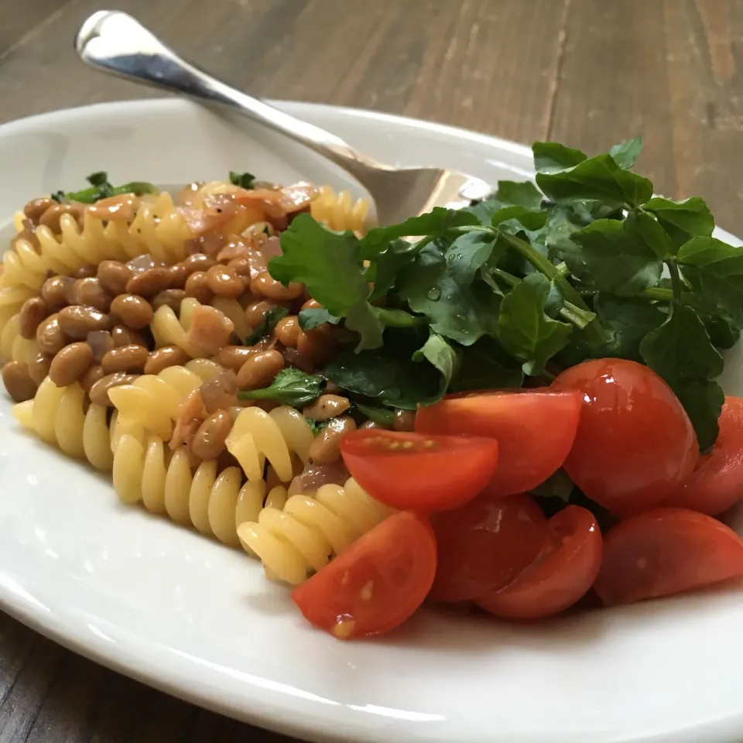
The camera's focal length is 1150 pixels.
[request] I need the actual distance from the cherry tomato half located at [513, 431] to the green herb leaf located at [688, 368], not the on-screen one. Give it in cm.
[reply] 4.0 centimetres.
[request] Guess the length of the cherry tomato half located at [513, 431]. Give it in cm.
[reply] 2.8 centimetres.
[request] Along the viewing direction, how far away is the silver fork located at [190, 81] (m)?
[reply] 0.348 metres.
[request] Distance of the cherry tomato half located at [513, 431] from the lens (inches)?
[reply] 8.1 inches.
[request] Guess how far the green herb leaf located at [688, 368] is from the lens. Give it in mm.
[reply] 221 millimetres.
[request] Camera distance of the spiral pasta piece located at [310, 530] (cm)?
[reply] 21.5 centimetres.
